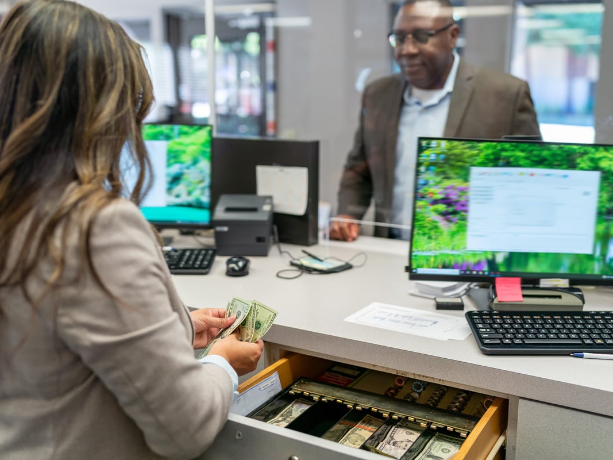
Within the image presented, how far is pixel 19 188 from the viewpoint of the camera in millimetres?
776

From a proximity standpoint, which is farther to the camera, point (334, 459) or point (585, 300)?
point (585, 300)

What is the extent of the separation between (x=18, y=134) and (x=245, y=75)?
4.95 metres

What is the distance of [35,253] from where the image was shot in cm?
74

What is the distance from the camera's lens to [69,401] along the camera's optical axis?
0.80 m

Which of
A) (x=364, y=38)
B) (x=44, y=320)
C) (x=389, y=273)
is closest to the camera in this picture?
(x=44, y=320)

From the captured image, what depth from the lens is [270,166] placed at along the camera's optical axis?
6.79ft

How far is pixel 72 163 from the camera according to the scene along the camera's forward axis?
791mm

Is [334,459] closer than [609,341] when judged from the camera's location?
Yes

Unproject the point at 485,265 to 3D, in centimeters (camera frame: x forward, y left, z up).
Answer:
(143, -42, -8)

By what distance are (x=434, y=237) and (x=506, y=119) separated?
3.89 feet

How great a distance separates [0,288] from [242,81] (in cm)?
506

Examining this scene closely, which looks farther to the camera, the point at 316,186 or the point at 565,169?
the point at 316,186

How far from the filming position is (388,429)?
3.88 feet

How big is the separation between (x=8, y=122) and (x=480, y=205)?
39.7 inches

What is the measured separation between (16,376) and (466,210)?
1002mm

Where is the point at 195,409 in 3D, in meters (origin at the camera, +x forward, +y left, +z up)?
(0.80, 0.15, -0.24)

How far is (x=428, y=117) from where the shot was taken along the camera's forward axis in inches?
102

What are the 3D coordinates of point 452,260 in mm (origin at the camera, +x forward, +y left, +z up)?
(1433, -346, -71)

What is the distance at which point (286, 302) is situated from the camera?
146 centimetres

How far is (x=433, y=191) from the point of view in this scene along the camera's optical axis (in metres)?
1.43

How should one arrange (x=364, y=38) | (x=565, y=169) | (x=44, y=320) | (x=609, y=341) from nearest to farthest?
1. (x=44, y=320)
2. (x=609, y=341)
3. (x=565, y=169)
4. (x=364, y=38)

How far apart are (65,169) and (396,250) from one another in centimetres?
138
